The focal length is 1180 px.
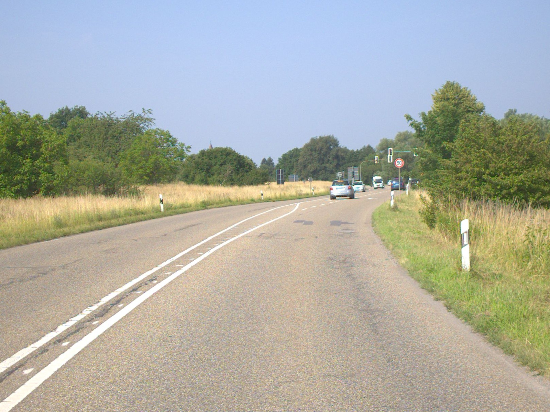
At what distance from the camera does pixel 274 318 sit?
1385cm

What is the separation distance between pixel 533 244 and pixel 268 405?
1586 cm

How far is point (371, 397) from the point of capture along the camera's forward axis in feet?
28.8

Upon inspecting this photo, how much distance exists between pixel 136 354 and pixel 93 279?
26.7 feet

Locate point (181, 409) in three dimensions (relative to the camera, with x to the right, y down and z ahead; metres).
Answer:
(-0.66, 1.42, 8.25)

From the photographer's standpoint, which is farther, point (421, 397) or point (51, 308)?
point (51, 308)

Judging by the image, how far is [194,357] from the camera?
10727mm

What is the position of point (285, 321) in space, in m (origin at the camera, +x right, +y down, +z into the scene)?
(0.13, 1.32, 13.57)

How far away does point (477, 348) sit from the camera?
11572 millimetres

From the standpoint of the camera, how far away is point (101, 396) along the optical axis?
860cm

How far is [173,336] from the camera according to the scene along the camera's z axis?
12034 mm

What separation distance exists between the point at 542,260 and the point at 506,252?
432cm

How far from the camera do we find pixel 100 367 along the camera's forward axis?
9.93 metres

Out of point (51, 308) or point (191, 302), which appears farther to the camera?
point (191, 302)

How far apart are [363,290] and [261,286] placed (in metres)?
1.57

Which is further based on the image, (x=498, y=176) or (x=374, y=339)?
(x=498, y=176)

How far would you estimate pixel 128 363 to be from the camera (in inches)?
401

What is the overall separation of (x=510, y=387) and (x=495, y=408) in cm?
96

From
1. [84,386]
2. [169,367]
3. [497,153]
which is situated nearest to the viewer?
[84,386]

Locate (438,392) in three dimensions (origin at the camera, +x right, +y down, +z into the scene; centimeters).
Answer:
(125, 143, 908)

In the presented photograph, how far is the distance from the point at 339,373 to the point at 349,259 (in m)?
15.1

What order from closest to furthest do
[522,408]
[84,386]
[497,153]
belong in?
1. [522,408]
2. [84,386]
3. [497,153]

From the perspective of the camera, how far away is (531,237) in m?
23.0
